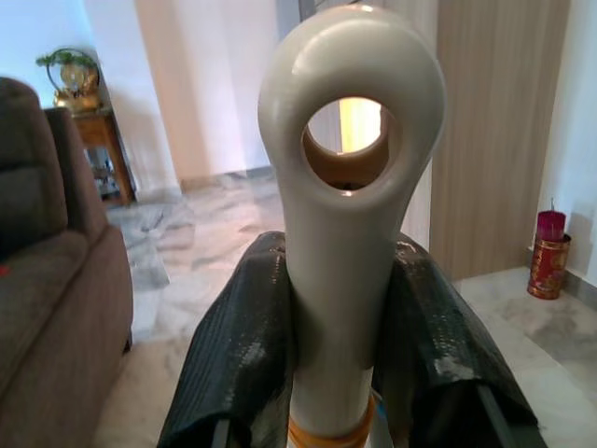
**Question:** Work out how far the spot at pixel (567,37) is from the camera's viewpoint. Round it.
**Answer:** 46 in.

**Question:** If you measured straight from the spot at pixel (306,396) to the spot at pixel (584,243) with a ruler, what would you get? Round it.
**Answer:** 59 in.

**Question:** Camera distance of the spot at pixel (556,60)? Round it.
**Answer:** 47 in.

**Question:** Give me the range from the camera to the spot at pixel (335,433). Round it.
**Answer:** 4 in.

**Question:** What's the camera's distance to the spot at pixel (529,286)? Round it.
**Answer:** 53 in.

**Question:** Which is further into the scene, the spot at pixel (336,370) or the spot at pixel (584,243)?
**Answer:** The spot at pixel (584,243).

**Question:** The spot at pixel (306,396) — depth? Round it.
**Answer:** 3 in.

